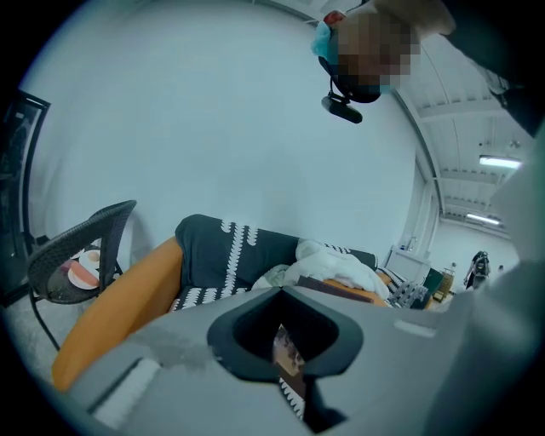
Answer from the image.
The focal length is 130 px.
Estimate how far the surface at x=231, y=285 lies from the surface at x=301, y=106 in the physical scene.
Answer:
1050 millimeters
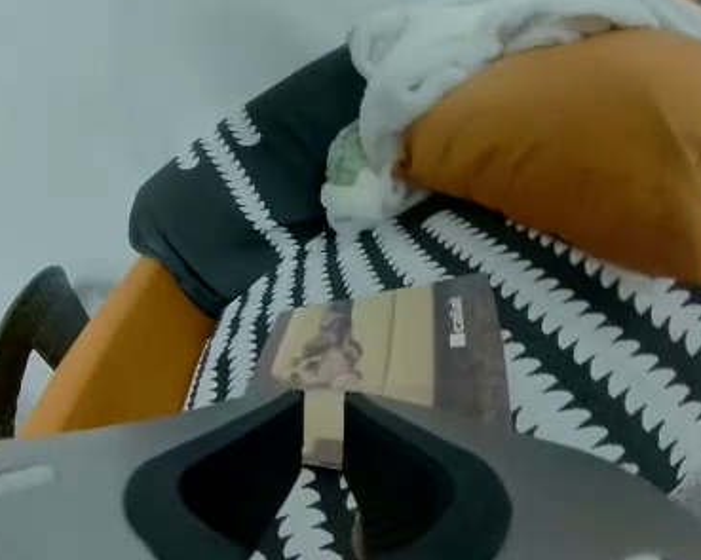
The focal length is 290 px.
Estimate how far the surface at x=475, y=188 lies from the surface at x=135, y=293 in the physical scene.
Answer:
518 millimeters
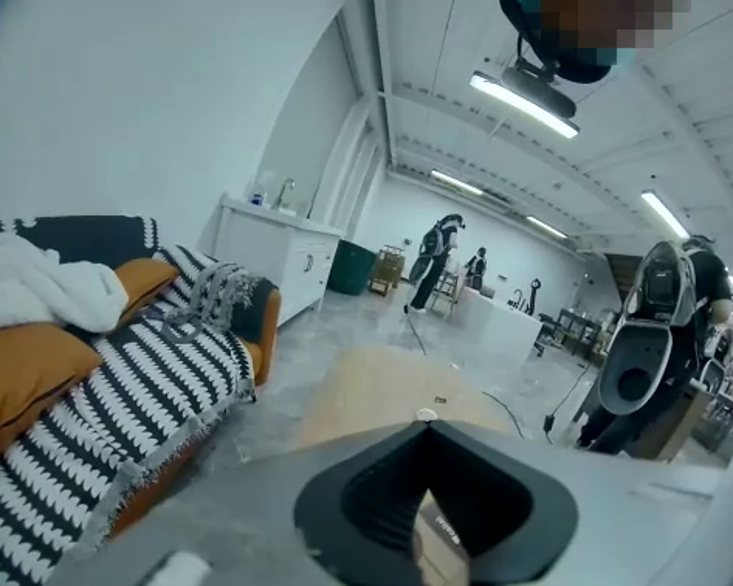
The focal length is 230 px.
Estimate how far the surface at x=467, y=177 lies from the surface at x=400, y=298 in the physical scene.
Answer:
2751 millimeters
